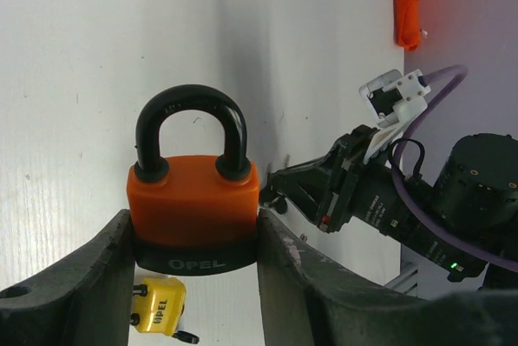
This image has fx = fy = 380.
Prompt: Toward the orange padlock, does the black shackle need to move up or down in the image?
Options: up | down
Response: down

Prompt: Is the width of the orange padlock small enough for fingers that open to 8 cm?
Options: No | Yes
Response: Yes

